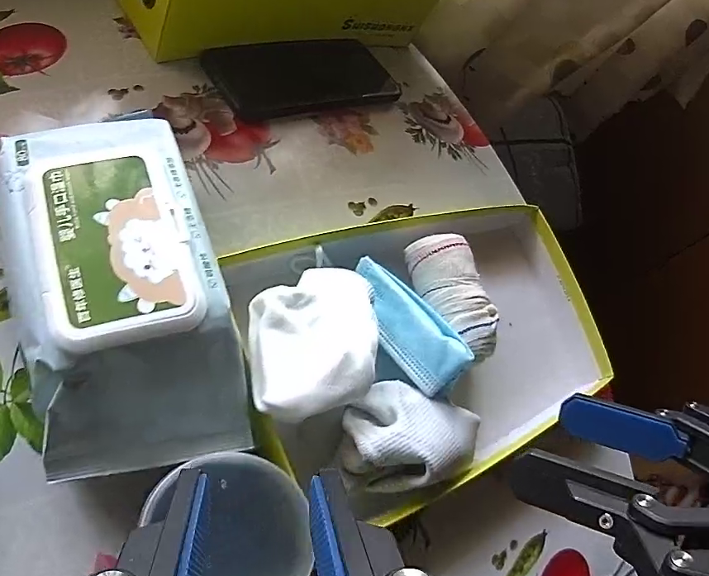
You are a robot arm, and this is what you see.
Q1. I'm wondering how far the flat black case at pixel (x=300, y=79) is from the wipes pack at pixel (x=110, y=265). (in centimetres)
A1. 25.1

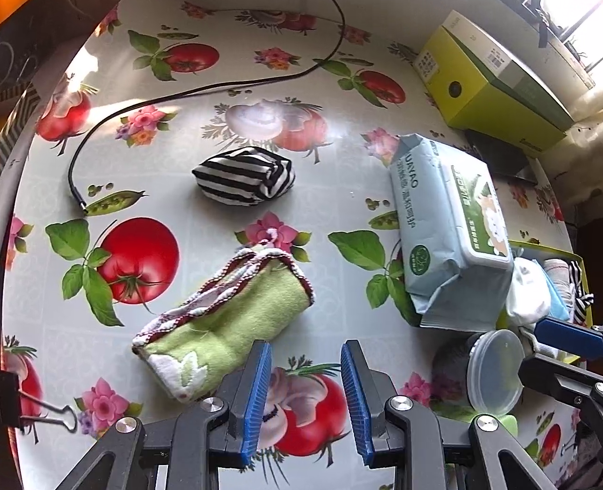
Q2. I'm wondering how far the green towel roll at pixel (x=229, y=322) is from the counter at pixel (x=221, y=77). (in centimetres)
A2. 26.2

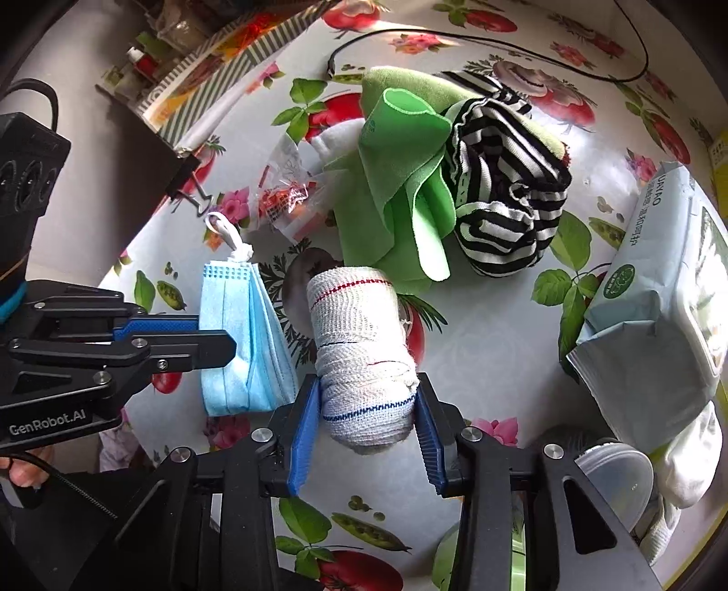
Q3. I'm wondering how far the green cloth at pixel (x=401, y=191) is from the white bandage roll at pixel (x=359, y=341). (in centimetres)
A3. 6.5

